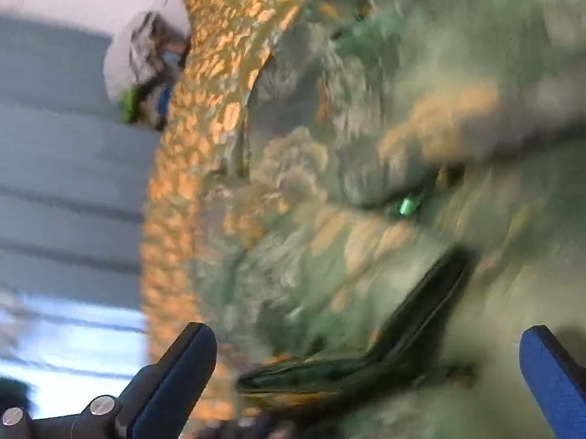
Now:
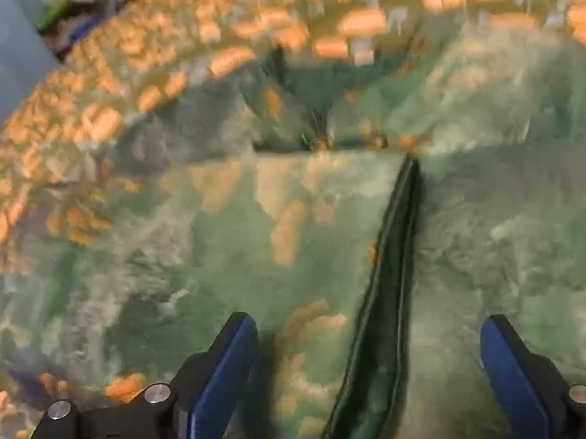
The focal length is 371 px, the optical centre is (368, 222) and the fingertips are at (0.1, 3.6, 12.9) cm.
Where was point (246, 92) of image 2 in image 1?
[310, 19]
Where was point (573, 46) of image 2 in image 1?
out of view
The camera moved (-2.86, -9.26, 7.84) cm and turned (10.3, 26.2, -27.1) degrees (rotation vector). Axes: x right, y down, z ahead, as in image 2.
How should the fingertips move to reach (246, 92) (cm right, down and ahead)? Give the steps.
In image 1: (310, 19)
Lens distortion: too large to triangulate
Depth by eye ≈ 24.2 cm
Right of the camera ≈ -8.7 cm
Down from the camera ≈ -9.2 cm
Offset = (right, down, depth) − fingertips = (-8.7, -9.2, 24.2) − (0.1, 3.6, 12.9) = (-8.8, -12.8, 11.3) cm
Is that point where the fingertips would close? no
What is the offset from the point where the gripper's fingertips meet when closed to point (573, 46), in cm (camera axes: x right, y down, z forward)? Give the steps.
In image 1: out of view, so can't triangulate
Depth by eye ≈ 18.7 cm
Right of the camera ≈ 12.8 cm
Down from the camera ≈ -11.1 cm
Offset = (right, down, depth) − fingertips = (12.8, -11.1, 18.7) − (0.1, 3.6, 12.9) = (12.7, -14.7, 5.8) cm
Is that point where the fingertips would close? no
